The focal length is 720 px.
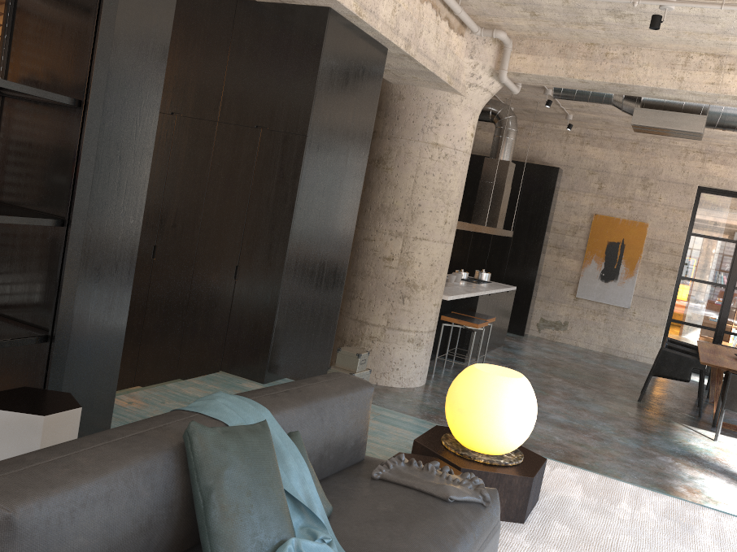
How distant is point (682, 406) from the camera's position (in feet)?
29.9

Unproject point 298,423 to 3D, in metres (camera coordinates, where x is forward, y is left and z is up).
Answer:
(2.34, 0.22, -0.48)

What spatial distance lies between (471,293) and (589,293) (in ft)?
14.8

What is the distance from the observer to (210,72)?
513 centimetres

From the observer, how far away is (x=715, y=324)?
12023 millimetres

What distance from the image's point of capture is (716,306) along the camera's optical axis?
12.0 metres

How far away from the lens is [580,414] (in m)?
7.73

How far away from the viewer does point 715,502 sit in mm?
5648

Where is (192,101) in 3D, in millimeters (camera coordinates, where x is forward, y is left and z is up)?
(5190, 1256, 1248)

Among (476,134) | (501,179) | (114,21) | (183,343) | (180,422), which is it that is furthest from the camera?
(476,134)

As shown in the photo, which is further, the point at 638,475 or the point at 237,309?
the point at 638,475

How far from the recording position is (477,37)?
6.88 m

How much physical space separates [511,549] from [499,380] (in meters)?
0.78

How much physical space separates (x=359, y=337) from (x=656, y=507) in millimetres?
3919

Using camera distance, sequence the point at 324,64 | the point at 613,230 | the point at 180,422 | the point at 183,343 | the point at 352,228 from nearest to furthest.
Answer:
1. the point at 180,422
2. the point at 324,64
3. the point at 183,343
4. the point at 352,228
5. the point at 613,230

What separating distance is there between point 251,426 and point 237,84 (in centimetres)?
356

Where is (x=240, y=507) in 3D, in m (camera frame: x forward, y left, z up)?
(1.77, 0.31, -0.57)

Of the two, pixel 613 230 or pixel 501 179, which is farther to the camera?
pixel 613 230

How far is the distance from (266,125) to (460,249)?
8.56m

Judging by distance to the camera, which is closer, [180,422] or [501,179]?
[180,422]

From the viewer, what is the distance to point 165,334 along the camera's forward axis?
210 inches

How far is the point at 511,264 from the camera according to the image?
12.8 meters

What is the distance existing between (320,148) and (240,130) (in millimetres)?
567
